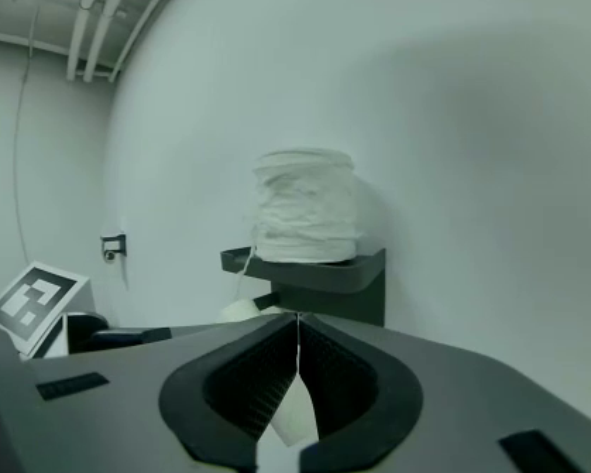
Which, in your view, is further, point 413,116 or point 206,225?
point 206,225

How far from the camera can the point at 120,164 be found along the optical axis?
908 millimetres

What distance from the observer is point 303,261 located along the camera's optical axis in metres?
0.174

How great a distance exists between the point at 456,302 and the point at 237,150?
1.213ft

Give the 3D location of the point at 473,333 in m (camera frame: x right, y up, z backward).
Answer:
(0.173, -0.102, -0.168)

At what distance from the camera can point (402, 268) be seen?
0.682 ft

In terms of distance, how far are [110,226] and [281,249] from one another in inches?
56.73

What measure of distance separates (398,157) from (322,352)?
0.640ft

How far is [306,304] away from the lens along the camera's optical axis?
28.0 cm

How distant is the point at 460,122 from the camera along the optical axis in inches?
6.12

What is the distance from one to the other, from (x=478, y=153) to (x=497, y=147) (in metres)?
0.019

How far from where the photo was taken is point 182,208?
462 millimetres

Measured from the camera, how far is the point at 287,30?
258 mm

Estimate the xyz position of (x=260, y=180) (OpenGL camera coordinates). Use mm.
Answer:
(-32, 50, -186)

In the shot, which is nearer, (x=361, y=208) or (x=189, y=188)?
(x=361, y=208)

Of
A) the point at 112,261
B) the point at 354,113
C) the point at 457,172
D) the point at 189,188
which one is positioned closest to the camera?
the point at 457,172

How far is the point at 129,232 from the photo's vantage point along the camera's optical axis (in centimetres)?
78.7

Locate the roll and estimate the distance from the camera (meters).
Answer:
(308, 206), 0.171 meters
